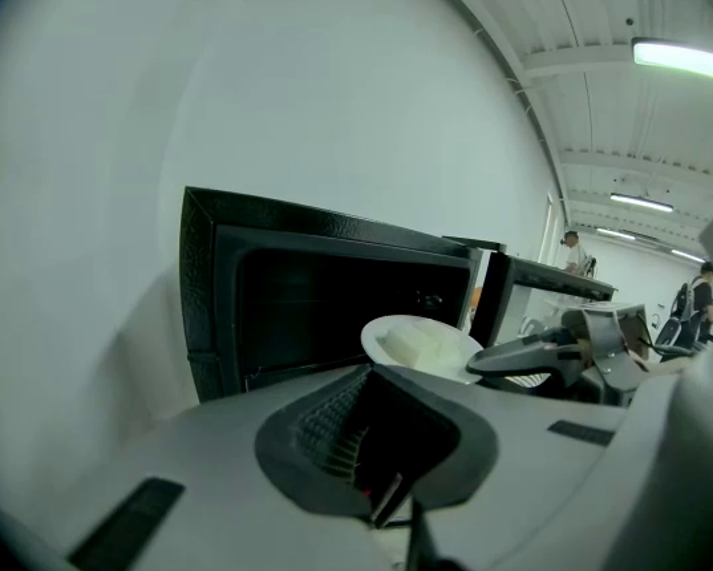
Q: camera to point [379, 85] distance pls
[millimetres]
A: Somewhere near 523 mm.
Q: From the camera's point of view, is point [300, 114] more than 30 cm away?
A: yes
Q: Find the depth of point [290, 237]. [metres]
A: Close to 0.127 m.
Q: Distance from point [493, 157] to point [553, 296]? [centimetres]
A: Around 123.9 cm, point to point.
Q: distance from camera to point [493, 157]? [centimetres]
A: I'd estimate 98.6 cm.
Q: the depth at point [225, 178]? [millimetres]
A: Depth: 435 mm.
